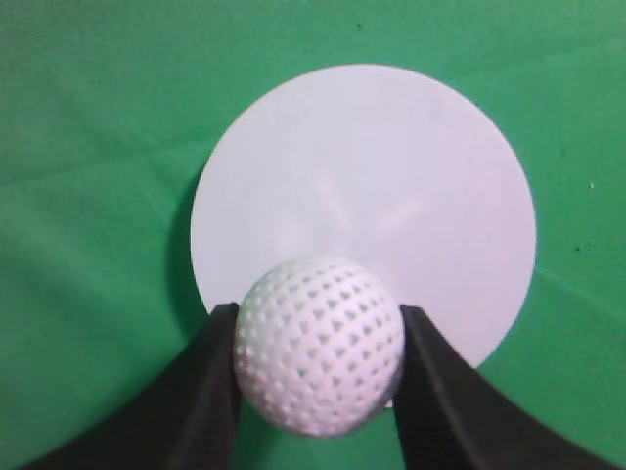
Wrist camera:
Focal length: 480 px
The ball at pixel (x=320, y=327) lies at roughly 9.2cm from the camera.
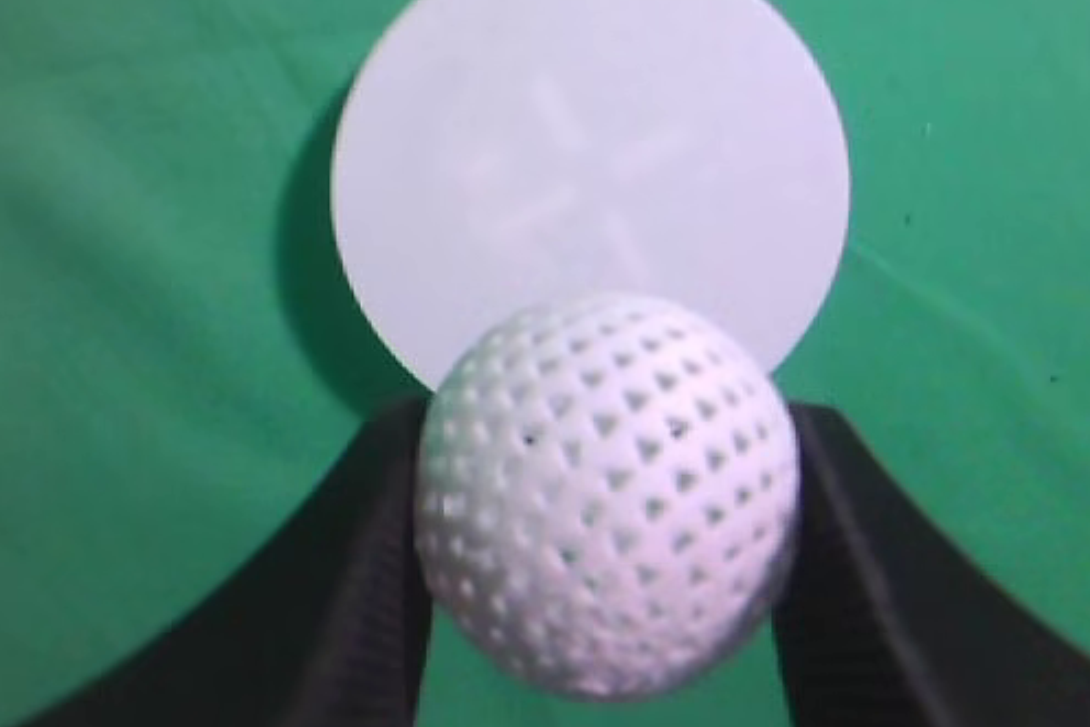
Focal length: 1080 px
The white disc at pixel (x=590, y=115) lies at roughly 25.1cm from the camera.
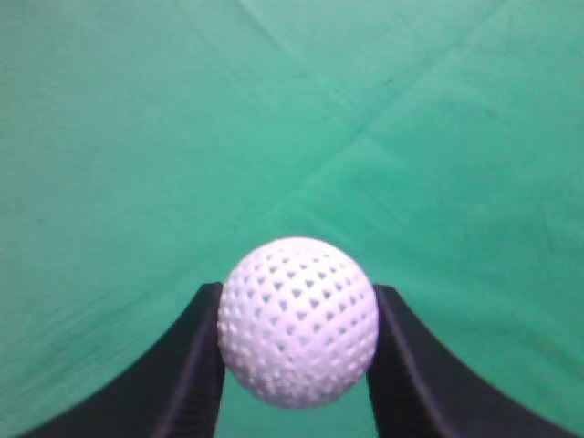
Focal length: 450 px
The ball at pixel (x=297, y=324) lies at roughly 8.9cm from the camera.
